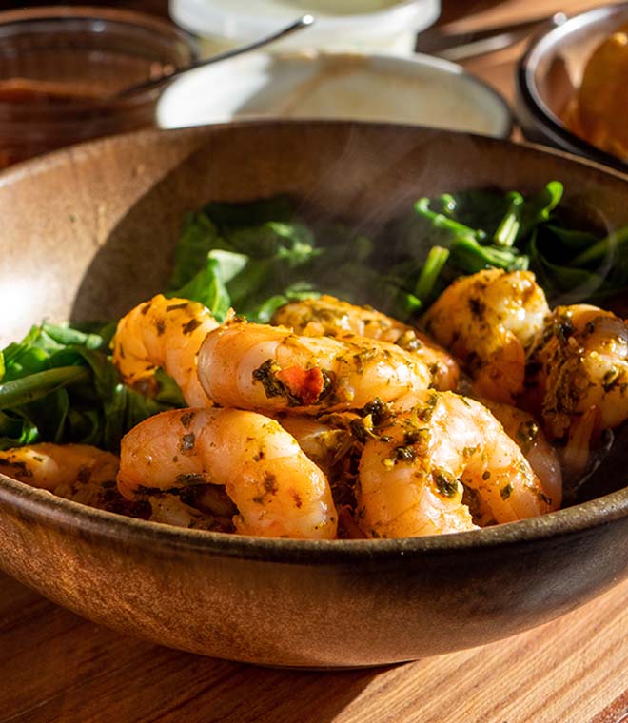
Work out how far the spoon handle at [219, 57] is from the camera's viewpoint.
Relative to the camera, the spoon handle at [219, 57] sits at a depth of 557 mm.

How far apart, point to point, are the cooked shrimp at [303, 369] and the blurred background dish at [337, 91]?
As the crow flies, the cooked shrimp at [303, 369] to the blurred background dish at [337, 91] is 243 mm.

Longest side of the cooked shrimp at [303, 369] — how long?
The actual length of the cooked shrimp at [303, 369] is close to 58 mm.

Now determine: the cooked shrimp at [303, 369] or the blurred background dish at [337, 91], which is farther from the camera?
Of the pair the cooked shrimp at [303, 369] and the blurred background dish at [337, 91], the one farther out is the blurred background dish.

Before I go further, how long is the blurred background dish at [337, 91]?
The true length of the blurred background dish at [337, 91], not its pixel size, is 129 mm.

